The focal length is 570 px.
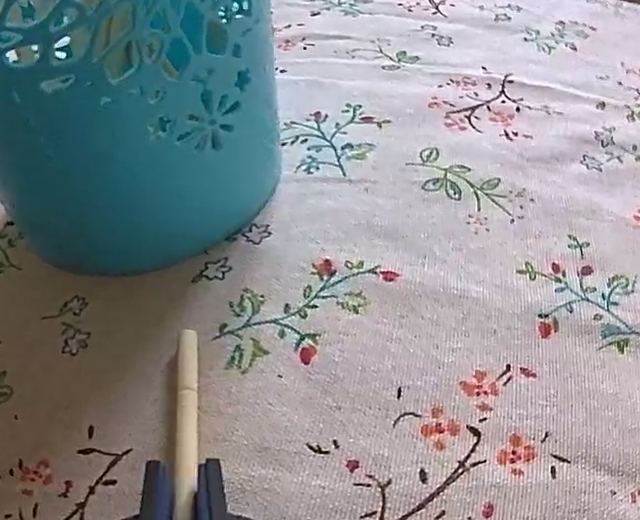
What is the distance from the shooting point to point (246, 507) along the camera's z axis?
4.66 inches

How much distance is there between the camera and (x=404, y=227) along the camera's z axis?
7.00 inches

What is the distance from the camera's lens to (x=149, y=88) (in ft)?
0.419

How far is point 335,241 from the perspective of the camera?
0.574 feet

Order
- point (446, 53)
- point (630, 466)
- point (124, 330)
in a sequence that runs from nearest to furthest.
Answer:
1. point (630, 466)
2. point (124, 330)
3. point (446, 53)

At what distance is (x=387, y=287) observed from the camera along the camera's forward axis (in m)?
0.161

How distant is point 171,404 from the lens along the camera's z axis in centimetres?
13.8

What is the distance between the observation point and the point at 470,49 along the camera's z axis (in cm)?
25.7

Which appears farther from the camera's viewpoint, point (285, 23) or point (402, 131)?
point (285, 23)

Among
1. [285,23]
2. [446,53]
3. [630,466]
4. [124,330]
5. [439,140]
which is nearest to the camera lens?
[630,466]

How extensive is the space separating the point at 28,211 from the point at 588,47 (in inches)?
10.63

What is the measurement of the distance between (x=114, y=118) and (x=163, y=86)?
14 millimetres

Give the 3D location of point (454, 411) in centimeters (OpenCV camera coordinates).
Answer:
(3.4, 3.6, 13.3)

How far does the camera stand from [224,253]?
17.6cm

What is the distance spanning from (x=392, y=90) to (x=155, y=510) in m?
0.193

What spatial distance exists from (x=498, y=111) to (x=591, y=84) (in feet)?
0.197

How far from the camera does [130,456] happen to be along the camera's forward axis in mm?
128

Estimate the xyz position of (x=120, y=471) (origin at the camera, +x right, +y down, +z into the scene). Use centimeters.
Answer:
(-4.8, 5.1, 12.5)

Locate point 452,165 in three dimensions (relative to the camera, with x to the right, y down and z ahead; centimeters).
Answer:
(4.8, -3.4, 19.7)

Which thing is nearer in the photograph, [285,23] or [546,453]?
[546,453]

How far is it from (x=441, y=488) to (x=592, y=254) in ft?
0.300

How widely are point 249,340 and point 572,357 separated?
8.9cm

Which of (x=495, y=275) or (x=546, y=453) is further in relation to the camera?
(x=495, y=275)
